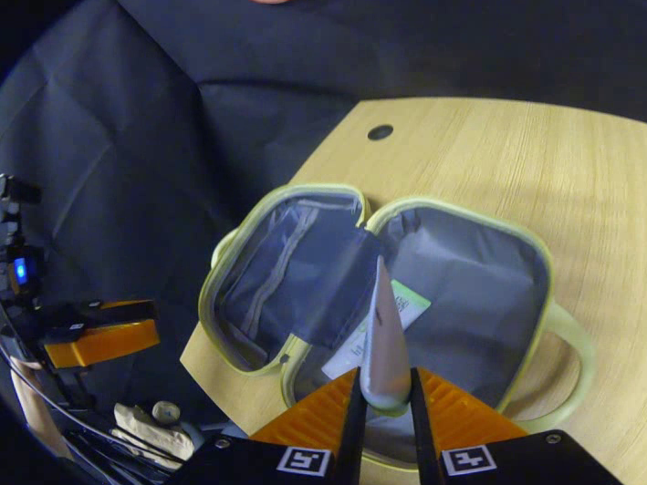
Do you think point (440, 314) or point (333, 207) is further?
point (333, 207)

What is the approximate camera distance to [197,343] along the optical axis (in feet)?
1.613

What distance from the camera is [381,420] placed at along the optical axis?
0.819 feet

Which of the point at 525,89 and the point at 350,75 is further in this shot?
the point at 350,75

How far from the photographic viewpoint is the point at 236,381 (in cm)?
39.6

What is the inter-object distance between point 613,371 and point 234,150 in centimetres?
101.8

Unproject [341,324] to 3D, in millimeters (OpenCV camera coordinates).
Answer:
(19, 106, 324)

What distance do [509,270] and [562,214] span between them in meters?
0.124

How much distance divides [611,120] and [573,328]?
444mm

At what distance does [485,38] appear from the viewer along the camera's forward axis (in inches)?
11.45

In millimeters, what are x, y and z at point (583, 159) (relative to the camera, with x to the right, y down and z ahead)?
(380, -151, 291)

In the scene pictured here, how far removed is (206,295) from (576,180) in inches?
23.31

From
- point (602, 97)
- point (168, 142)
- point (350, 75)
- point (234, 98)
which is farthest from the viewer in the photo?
point (168, 142)

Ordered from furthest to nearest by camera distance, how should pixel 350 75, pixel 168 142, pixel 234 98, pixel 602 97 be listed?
pixel 168 142
pixel 234 98
pixel 350 75
pixel 602 97

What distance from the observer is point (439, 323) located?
11.48 inches

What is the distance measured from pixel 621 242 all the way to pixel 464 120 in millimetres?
367

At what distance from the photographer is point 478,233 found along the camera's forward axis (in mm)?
294

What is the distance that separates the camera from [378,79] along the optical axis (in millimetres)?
509

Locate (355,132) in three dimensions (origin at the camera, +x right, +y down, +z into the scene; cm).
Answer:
(6.0, -26.8, 58.6)

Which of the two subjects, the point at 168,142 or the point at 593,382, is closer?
the point at 593,382

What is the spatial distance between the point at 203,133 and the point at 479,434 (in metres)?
0.957

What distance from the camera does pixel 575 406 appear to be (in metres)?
0.163

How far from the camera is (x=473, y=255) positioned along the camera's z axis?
1.019 ft
